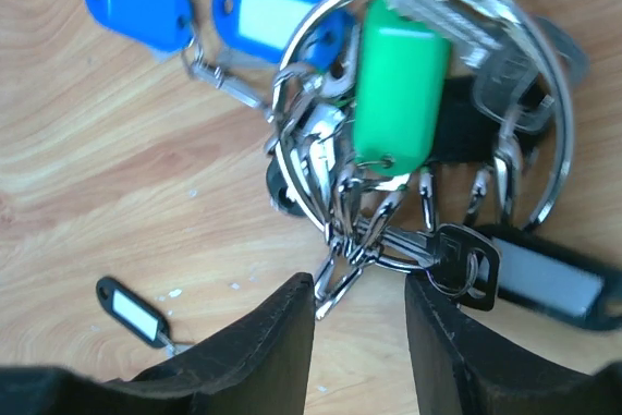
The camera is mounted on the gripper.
Input: If the aim is to nudge the green tag seen at (405, 50) so it ends up further from the blue tag seen at (139, 3), should the gripper contact the green tag seen at (405, 50) on its left or right side from the camera's perspective?
Output: left
Input: To set a cup down right next to the blue tag seen at (139, 3), which side of the image should it go on, left or right?
Output: left
Input: Suppose the green tag seen at (405, 50) gets nudged to the right in the picture; would it end up more centred?
Output: no
